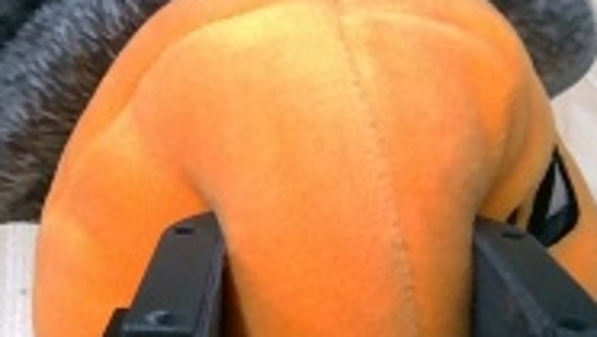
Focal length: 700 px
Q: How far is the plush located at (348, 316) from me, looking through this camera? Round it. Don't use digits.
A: eight centimetres
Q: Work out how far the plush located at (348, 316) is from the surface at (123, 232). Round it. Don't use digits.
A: four centimetres
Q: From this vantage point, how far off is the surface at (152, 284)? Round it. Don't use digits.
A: seven centimetres
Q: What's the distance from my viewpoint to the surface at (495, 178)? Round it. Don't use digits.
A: nine centimetres
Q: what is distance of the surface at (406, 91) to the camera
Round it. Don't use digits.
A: nine centimetres
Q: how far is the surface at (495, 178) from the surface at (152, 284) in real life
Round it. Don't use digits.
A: five centimetres
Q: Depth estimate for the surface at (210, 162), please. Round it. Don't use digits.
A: nine centimetres
